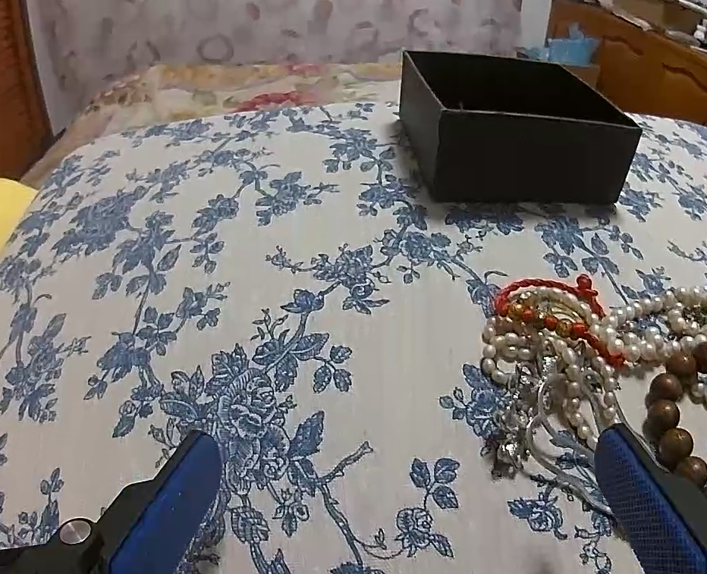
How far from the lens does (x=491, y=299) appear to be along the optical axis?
20.3cm

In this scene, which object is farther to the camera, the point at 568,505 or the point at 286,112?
the point at 286,112

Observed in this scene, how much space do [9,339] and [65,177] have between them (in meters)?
0.163

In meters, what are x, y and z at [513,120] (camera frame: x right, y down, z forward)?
(0.082, -0.088, 0.224)

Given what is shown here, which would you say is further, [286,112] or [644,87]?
[644,87]

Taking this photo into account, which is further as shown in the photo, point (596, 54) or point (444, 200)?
point (596, 54)

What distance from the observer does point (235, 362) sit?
0.586 feet

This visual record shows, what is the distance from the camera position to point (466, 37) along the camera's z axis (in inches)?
76.10

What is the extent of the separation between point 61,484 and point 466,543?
5.62 inches

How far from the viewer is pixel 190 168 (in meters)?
0.296

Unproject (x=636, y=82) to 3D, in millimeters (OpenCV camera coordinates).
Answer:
(1080, -822, 1453)

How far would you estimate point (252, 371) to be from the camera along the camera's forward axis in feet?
0.575

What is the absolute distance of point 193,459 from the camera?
3.91 inches

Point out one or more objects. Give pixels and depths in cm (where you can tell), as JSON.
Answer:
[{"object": "brown wooden bead bracelet", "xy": [674, 391]}, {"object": "red cord bracelet", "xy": [551, 288]}, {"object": "open black box", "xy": [516, 126], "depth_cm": 22.6}]

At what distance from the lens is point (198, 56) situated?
181.8 centimetres

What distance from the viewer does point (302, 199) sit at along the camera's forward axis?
26.4 centimetres

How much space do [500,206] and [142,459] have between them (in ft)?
0.736

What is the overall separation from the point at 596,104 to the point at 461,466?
0.264m
